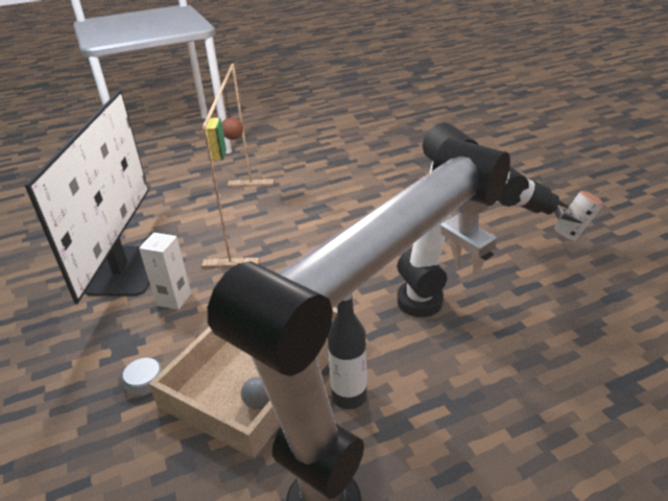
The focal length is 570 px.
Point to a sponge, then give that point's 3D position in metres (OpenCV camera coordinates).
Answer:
(216, 139), at (-0.290, -0.274, 1.397)

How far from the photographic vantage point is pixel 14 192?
79.03 inches

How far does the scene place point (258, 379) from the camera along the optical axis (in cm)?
117.7

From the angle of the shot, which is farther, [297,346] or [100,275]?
[100,275]

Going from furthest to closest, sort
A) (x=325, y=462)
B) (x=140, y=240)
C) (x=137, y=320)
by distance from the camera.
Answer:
(x=140, y=240)
(x=137, y=320)
(x=325, y=462)

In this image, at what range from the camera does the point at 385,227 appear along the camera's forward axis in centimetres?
79.6

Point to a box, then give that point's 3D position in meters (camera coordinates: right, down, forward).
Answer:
(165, 270), at (-0.414, 0.050, 1.389)

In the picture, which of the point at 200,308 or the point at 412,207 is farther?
the point at 200,308

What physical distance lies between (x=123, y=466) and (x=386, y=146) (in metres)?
1.472

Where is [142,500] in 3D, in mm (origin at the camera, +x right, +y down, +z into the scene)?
(-353, 461, 1044)

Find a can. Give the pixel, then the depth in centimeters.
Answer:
(140, 376), 124.2 centimeters

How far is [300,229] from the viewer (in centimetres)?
173.9

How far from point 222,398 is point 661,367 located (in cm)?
95.8

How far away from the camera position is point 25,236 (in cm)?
177.6

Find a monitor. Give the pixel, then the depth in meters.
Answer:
(94, 206), 1.413 meters

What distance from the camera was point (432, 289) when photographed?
1361 millimetres

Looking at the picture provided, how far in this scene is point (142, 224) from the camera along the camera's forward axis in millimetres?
1799

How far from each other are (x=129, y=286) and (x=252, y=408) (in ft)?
1.888

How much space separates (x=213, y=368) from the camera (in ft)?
4.238

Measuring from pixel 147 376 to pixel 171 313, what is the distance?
24.2 cm

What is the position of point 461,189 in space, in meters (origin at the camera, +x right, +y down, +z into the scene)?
(0.213, -0.102, 0.944)
